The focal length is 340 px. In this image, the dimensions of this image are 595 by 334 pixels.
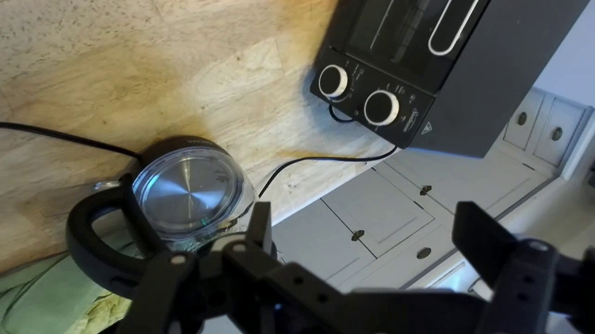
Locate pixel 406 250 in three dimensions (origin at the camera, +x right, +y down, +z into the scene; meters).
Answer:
(0.492, 0.379, 1.593)

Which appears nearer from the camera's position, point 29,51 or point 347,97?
point 29,51

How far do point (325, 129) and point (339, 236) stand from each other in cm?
119.8

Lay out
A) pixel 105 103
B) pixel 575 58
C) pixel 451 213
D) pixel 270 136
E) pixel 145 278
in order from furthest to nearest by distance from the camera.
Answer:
pixel 451 213
pixel 575 58
pixel 270 136
pixel 105 103
pixel 145 278

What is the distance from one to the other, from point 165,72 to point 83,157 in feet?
0.479

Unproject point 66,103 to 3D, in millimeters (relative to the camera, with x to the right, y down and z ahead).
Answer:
(-261, -74, 380)

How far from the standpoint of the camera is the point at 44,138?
38.9 centimetres

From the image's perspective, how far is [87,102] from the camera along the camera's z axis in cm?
39.0

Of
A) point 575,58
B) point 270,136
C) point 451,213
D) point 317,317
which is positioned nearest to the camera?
point 317,317

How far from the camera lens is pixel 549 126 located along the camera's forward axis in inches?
65.41

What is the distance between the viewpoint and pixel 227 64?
45.0 cm

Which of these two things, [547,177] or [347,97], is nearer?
[347,97]

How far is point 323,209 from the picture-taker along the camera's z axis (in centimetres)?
187.5

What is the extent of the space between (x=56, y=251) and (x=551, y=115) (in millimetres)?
1957

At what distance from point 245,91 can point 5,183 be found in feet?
1.004

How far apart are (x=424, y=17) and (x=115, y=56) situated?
1.137ft

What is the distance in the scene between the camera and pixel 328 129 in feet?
2.034

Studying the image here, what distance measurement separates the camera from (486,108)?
45.4 centimetres

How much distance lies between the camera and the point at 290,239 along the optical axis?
5.829 ft

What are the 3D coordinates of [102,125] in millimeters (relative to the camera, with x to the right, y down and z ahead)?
(-239, -54, 412)

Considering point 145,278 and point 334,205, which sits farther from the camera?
point 334,205

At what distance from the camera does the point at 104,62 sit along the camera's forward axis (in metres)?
0.376

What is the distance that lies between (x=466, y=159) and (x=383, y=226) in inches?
25.38
